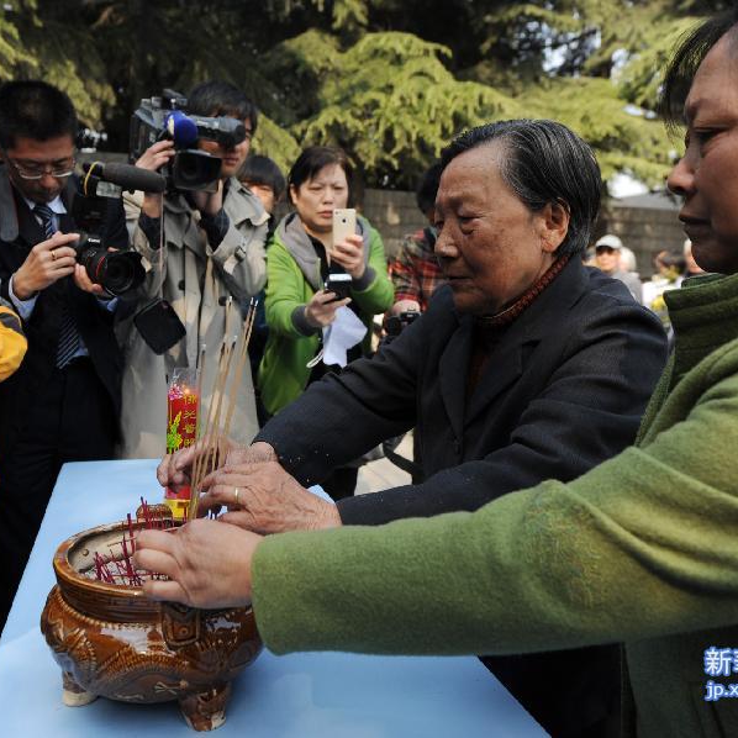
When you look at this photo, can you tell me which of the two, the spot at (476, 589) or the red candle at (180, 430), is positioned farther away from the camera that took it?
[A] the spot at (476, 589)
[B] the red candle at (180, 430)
[B] the red candle at (180, 430)
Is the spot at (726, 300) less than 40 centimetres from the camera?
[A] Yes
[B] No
[B] No
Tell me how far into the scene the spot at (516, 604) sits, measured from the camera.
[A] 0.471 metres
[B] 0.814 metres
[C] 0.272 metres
[B] 0.814 metres
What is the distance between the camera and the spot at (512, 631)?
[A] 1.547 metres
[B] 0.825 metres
[B] 0.825 metres
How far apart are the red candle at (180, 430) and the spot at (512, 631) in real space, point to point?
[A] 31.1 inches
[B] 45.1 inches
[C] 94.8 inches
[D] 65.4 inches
[A] 31.1 inches
